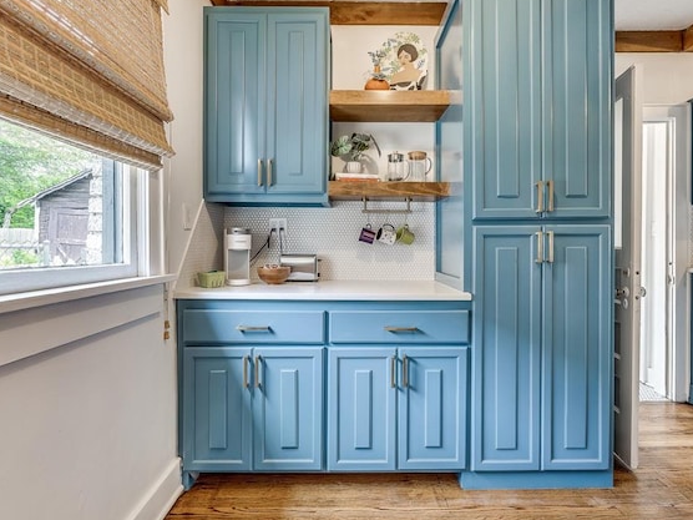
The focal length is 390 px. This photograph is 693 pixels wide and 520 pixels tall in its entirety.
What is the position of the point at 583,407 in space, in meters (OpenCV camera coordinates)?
(1.05, 0.65, 1.73)

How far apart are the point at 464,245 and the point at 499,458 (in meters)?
0.95

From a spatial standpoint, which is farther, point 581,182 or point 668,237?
point 668,237

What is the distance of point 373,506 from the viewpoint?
1679 mm

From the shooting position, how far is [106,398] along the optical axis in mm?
1296

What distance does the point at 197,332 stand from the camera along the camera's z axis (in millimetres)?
1773

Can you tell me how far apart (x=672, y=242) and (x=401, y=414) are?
2336mm

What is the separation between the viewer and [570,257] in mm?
1711

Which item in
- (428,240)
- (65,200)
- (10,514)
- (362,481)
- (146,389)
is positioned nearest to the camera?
(10,514)

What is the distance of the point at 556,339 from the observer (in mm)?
1717

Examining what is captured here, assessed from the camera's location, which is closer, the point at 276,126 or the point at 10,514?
the point at 10,514

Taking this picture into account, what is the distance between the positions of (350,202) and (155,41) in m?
1.28

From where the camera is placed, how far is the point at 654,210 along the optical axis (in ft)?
9.13

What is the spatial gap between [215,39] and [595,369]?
2.41 metres

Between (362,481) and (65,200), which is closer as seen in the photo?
(65,200)

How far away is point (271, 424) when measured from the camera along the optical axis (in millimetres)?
1768

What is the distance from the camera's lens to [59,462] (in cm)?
110

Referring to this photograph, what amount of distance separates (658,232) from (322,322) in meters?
2.60

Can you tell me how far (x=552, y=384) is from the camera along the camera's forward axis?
1.72 m

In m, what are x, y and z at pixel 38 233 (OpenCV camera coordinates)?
(-0.85, -0.07, 1.11)

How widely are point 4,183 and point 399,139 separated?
189cm

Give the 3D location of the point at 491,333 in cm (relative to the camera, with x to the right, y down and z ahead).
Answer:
(64, 32, 172)

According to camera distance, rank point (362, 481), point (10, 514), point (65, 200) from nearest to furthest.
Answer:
1. point (10, 514)
2. point (65, 200)
3. point (362, 481)
